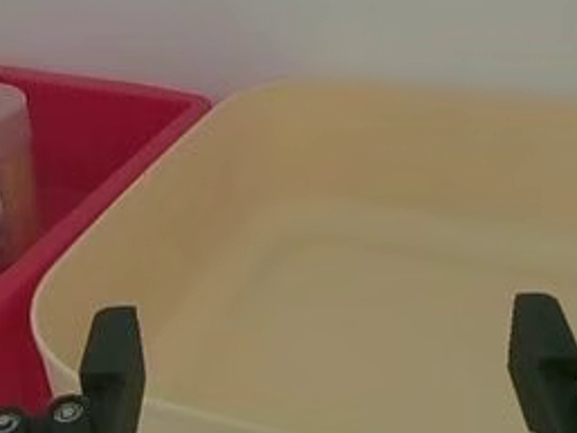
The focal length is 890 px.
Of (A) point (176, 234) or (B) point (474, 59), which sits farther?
(B) point (474, 59)

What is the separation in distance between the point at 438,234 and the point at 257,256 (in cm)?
9.6

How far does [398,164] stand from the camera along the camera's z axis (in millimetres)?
460

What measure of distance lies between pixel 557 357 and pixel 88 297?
0.205 metres

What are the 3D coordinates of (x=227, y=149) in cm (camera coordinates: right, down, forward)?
(-3.0, -3.4, 43.4)

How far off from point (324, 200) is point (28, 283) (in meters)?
0.199

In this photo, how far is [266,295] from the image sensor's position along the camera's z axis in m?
0.424

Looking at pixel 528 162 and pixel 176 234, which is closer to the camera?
pixel 176 234

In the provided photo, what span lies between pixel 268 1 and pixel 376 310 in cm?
16.7

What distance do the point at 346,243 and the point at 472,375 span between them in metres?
0.107

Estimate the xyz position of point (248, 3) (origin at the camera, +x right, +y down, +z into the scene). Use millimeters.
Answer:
(-21, -112, 455)

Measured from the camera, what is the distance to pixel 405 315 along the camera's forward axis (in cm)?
41.3

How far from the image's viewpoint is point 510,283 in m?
0.430

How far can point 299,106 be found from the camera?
1.495 ft

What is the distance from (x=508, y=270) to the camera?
0.438 metres

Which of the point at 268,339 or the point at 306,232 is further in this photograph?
the point at 306,232

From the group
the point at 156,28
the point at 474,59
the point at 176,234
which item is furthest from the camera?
the point at 156,28

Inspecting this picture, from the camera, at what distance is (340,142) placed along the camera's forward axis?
0.463 meters

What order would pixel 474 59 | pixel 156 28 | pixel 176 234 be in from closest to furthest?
1. pixel 176 234
2. pixel 474 59
3. pixel 156 28

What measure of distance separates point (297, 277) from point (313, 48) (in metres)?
0.120

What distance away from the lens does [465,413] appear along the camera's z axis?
0.363 metres

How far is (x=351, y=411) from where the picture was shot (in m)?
0.366

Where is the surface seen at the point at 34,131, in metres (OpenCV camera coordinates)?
(-0.141, -0.048, 0.488)
